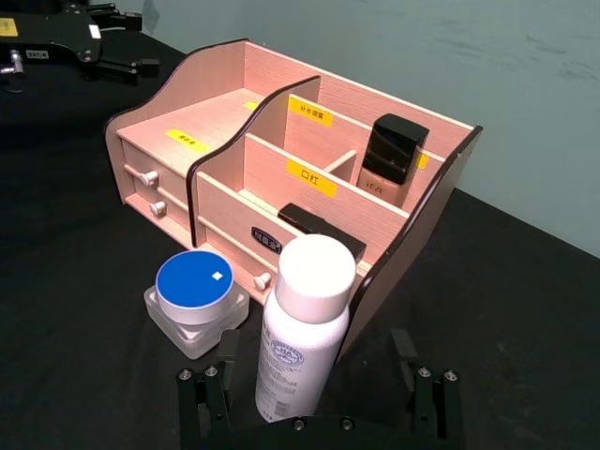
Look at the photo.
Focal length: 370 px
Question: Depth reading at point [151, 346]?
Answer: 273 millimeters

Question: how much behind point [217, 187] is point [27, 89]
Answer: 268 millimeters

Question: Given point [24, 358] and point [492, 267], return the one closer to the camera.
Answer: Point [24, 358]

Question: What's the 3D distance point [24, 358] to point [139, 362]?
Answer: 78 millimeters

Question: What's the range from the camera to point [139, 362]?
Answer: 263 millimeters

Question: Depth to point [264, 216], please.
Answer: 266 millimeters

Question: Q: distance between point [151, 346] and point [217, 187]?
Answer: 129 millimeters

